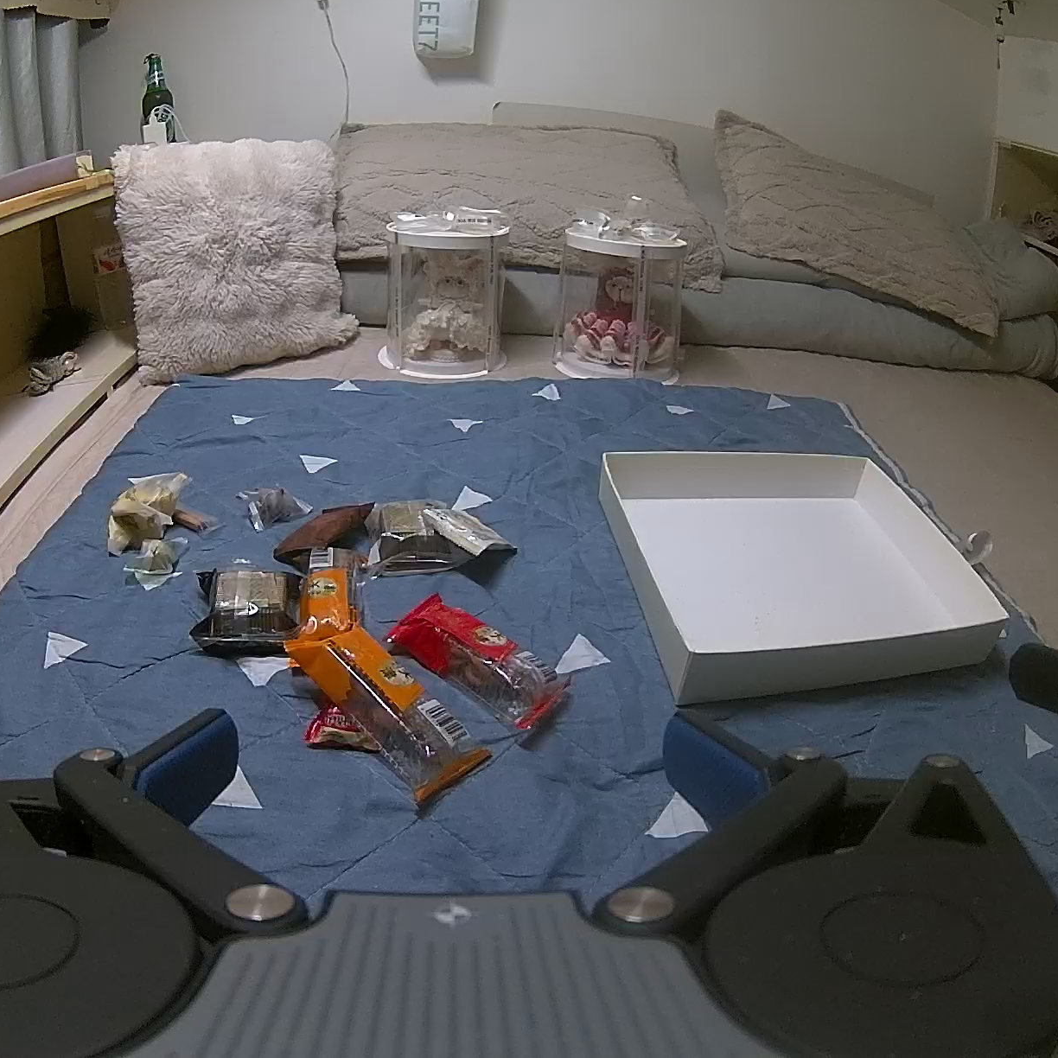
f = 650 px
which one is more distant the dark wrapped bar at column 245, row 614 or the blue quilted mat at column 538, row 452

The blue quilted mat.

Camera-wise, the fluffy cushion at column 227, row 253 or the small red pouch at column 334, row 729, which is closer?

The small red pouch.

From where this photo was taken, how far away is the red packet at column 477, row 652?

43.2 centimeters.

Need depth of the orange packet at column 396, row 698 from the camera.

38.0 centimeters.

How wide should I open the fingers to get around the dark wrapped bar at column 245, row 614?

6.6 centimeters.

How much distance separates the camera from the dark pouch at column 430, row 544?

54.7 centimeters.

